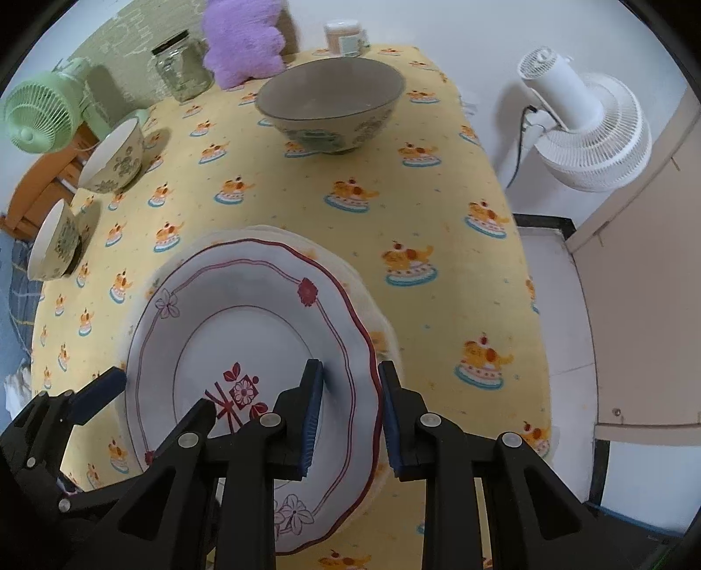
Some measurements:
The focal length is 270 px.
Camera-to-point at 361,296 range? 5.5 in
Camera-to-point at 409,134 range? 9.3 in
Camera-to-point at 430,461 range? 2.6 in
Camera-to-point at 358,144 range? 7.9 in
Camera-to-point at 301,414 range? 3.3 in
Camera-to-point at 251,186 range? 9.1 in
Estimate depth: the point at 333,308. 4.9 in
